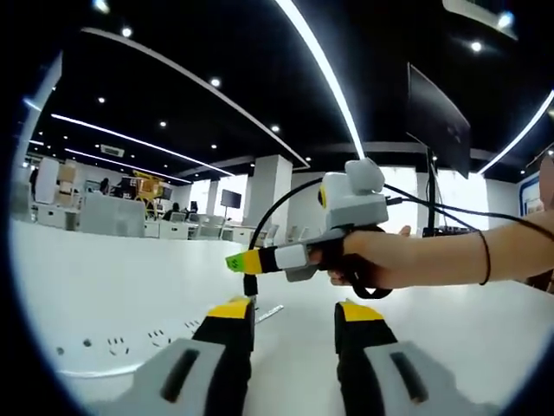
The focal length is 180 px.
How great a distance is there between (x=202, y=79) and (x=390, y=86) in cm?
268.2

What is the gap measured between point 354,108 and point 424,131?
2563mm

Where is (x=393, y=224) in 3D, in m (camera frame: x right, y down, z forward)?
(2.451, 0.261, 3.870)

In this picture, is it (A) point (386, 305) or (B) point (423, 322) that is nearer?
(B) point (423, 322)

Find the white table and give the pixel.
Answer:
[104, 277]

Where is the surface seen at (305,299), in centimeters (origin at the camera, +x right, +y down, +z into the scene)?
(2.4, 13.6, 26.4)

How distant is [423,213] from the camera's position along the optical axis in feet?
11.96

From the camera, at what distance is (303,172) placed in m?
5.60

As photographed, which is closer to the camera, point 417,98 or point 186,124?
point 417,98

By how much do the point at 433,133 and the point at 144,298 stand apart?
0.96 meters

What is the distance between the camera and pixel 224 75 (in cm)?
202.2

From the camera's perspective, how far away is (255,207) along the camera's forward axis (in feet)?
14.51

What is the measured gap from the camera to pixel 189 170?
576.8 centimetres

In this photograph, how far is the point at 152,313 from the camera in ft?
0.42

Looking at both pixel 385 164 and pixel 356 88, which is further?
pixel 385 164

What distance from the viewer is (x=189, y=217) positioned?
13.902ft

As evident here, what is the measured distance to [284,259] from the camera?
0.17 metres

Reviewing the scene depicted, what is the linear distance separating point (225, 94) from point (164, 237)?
224.0 centimetres
